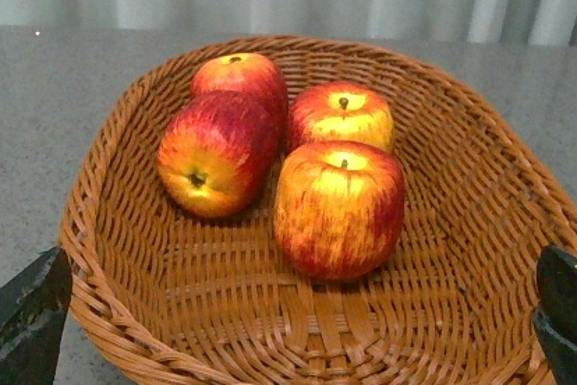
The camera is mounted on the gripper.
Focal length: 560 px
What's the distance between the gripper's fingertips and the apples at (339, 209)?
159 mm
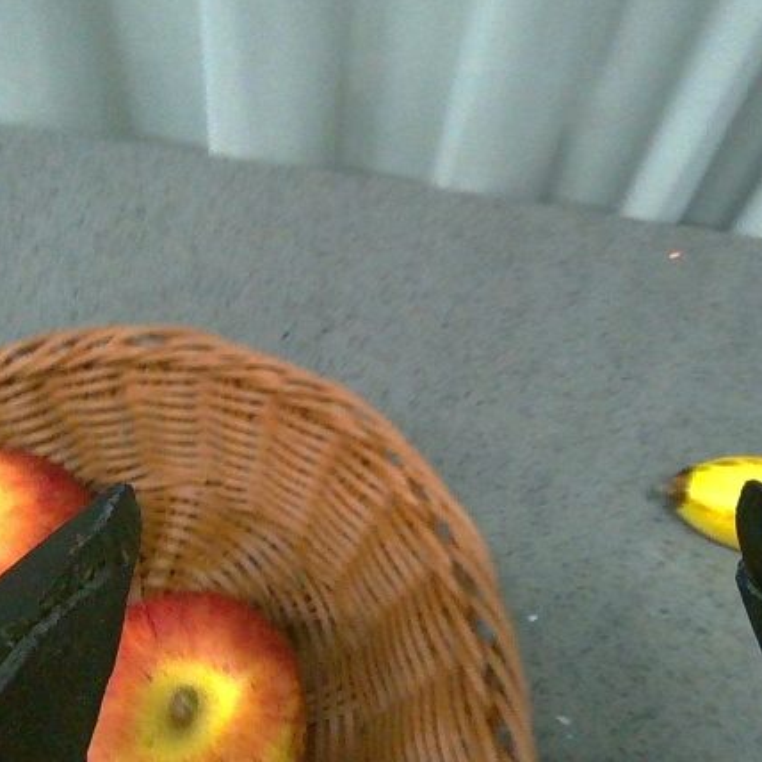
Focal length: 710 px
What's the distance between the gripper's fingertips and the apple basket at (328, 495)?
149 mm
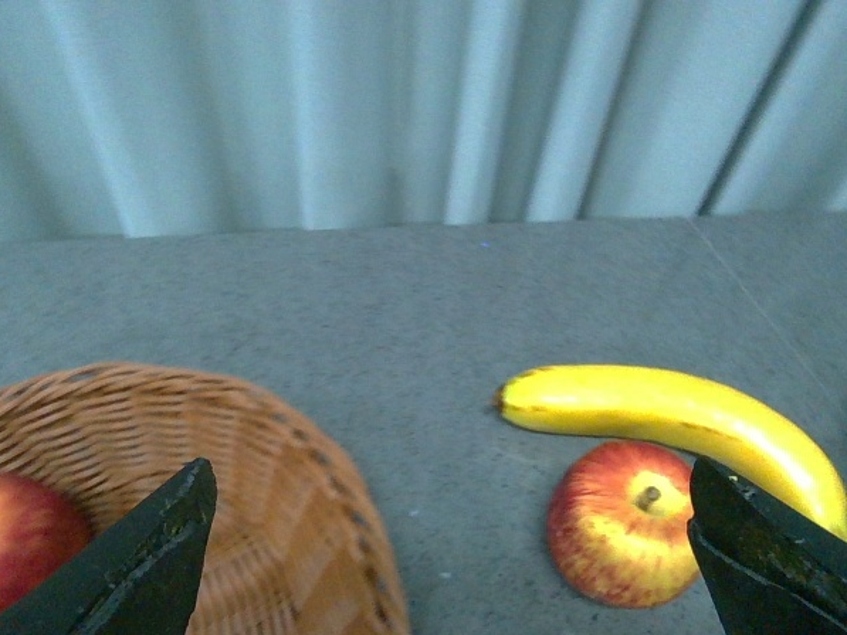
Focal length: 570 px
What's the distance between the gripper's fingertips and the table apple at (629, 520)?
170 mm
